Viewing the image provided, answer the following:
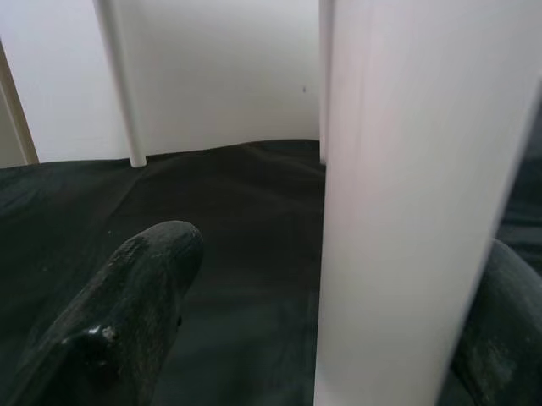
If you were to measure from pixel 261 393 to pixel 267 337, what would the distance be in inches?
1.50

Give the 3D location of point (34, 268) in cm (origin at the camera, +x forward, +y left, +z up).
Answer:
(27.3, 19.0, -5.7)

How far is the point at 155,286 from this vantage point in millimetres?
68

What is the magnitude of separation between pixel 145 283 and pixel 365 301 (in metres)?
0.04

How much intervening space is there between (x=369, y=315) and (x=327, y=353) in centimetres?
1.7

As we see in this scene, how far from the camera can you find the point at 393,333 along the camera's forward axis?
6.6 centimetres

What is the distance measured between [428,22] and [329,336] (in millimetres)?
62

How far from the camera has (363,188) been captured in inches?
2.43

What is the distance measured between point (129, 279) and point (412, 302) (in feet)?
0.17

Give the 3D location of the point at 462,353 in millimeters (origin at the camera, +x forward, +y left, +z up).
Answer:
(71, -40, -32)

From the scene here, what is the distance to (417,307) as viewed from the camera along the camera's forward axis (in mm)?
64

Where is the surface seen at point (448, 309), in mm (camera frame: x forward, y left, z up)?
(65, -34, -21)

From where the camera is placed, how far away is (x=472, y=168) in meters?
0.06

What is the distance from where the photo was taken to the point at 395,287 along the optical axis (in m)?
0.06

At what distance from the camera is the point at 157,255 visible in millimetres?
73

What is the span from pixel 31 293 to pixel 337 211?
0.26m

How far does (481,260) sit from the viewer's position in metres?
0.06

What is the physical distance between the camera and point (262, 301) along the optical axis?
22.1 cm
